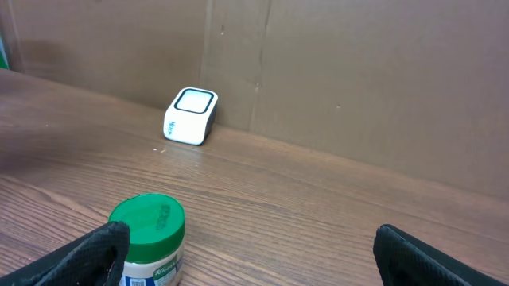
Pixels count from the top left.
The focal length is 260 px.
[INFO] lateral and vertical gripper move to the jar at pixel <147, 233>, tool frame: left by 9 centimeters; down by 9 centimeters
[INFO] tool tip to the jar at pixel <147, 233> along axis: 9 centimeters
